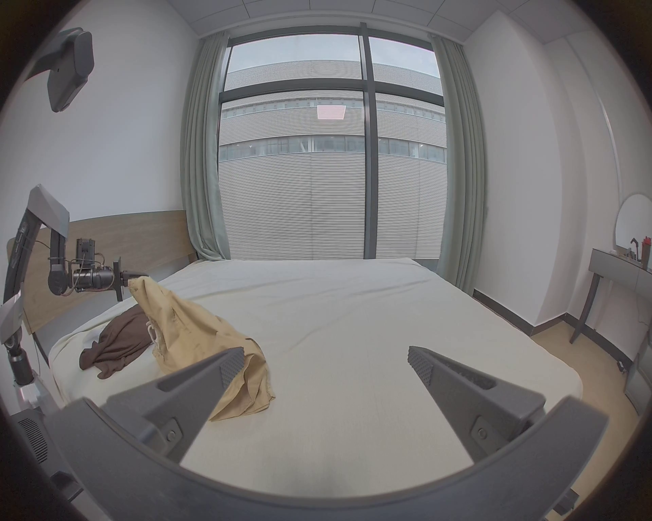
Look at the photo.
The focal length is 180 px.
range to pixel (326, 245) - 1.58 m
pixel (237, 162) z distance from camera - 1.33 m
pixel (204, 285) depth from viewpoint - 0.91 m
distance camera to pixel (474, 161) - 1.13 m
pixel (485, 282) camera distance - 1.28 m
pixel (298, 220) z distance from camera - 1.51 m
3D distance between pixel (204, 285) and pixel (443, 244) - 1.86 m
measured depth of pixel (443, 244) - 1.40 m
